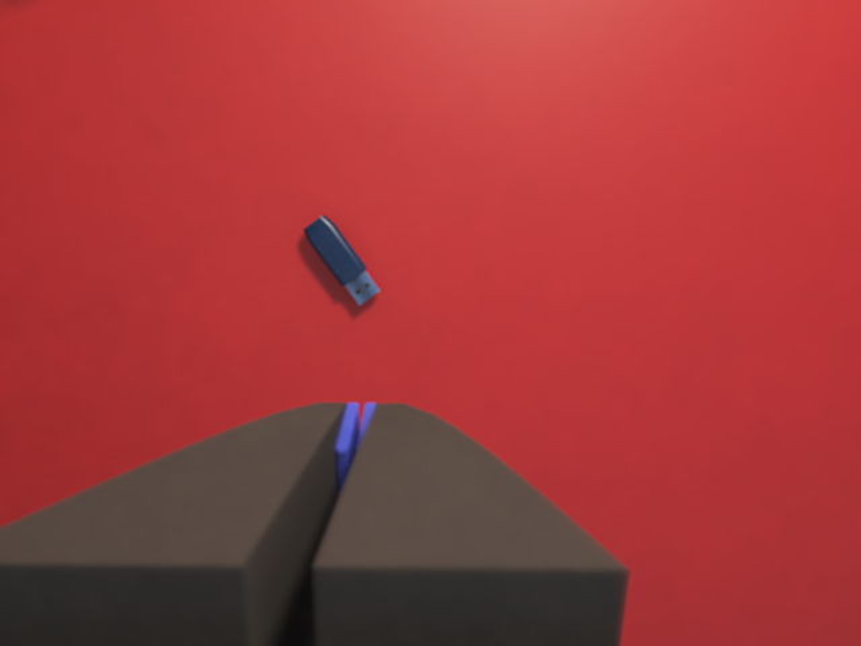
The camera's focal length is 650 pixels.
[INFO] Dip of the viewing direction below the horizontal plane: 81°
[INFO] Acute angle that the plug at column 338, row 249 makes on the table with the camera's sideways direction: 54°
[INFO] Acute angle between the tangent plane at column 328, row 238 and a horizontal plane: 1°
